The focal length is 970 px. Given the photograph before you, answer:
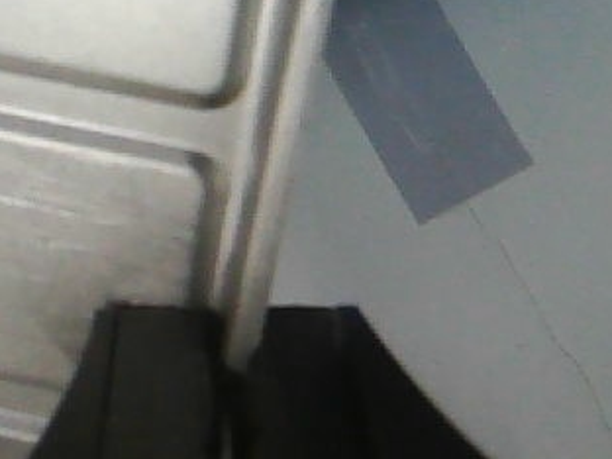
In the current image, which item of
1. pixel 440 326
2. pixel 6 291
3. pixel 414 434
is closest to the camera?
pixel 414 434

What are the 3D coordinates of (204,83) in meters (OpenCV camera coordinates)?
(-0.012, -0.017, 0.113)

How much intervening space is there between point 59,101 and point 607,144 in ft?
3.177

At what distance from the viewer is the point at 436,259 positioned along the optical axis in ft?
3.477

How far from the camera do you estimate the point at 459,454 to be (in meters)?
0.083

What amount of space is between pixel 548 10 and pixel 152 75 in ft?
3.177

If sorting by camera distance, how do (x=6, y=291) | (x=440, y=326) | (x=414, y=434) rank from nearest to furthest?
(x=414, y=434) < (x=6, y=291) < (x=440, y=326)

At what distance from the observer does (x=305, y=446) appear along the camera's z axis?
89 mm

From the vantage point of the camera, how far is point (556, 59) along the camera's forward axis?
1021 mm

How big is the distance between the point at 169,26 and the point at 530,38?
0.960 m

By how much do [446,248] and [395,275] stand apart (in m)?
0.061

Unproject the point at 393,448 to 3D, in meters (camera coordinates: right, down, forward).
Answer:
(0.007, 0.018, 0.083)

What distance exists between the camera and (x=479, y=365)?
1.059 metres

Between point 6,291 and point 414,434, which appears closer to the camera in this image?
point 414,434

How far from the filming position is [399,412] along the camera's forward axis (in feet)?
0.291

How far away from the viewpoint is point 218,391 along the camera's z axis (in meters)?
0.097

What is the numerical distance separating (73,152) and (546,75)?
0.959 metres

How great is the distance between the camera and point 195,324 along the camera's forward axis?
0.106 meters

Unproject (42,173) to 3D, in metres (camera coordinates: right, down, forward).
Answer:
(-0.031, -0.006, 0.112)

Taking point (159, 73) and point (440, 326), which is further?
point (440, 326)

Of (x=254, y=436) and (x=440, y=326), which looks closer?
(x=254, y=436)

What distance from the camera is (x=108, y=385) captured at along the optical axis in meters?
0.093
